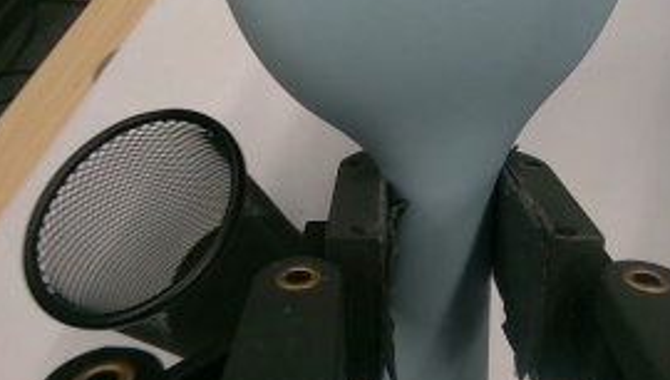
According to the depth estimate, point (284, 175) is 0.320 m from the camera.
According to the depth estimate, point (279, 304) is 0.067 m from the camera.
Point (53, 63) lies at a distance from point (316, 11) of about 0.466 m.
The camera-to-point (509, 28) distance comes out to 0.075 m.
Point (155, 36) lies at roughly 0.423 m from the camera.
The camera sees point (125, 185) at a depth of 0.245 m.
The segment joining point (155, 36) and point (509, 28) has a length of 0.395 m.
